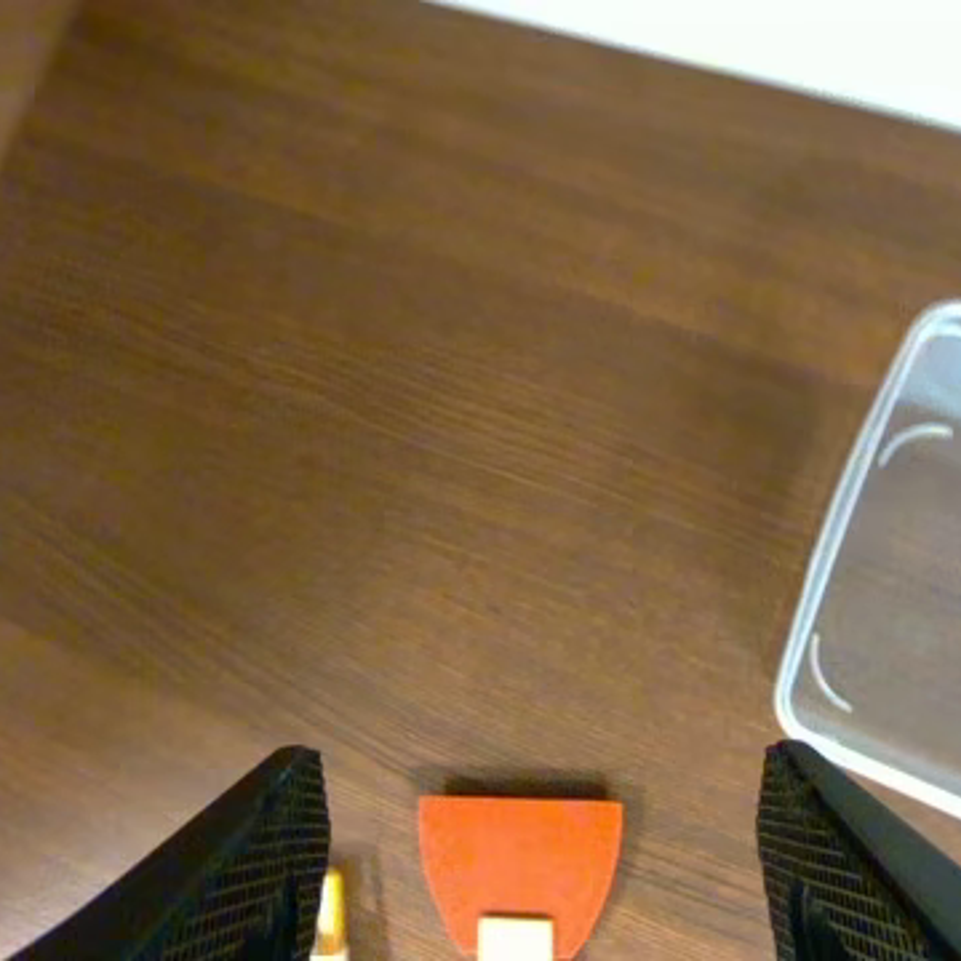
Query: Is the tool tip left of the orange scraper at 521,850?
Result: no
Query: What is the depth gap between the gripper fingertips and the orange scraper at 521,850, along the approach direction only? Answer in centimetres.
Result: Estimated 22.0 centimetres.
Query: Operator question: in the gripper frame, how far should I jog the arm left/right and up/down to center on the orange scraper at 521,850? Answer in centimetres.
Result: Go 1.3 centimetres to the left and 26.4 centimetres down.
